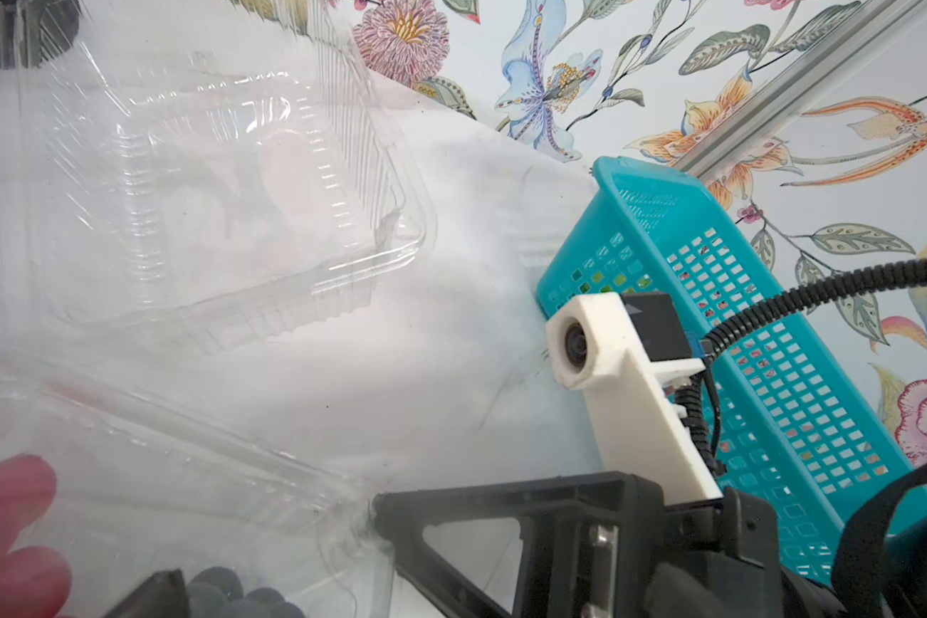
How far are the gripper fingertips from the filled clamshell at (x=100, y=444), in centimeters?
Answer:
The filled clamshell at (x=100, y=444) is 13.7 centimeters away.
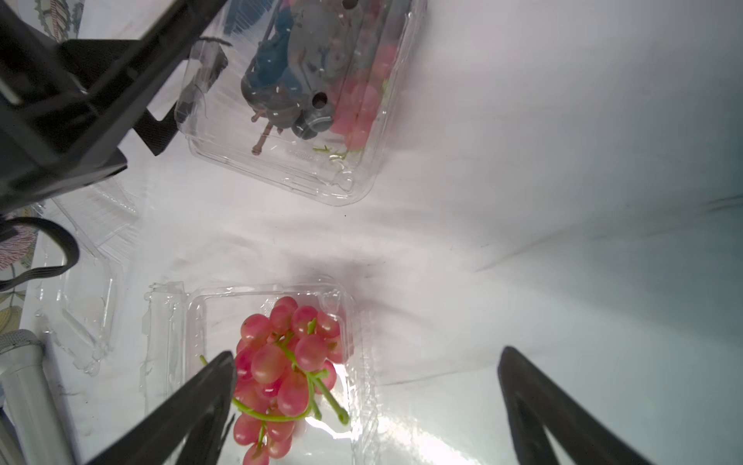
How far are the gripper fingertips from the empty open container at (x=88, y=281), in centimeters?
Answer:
The empty open container at (x=88, y=281) is 44.4 centimeters away.
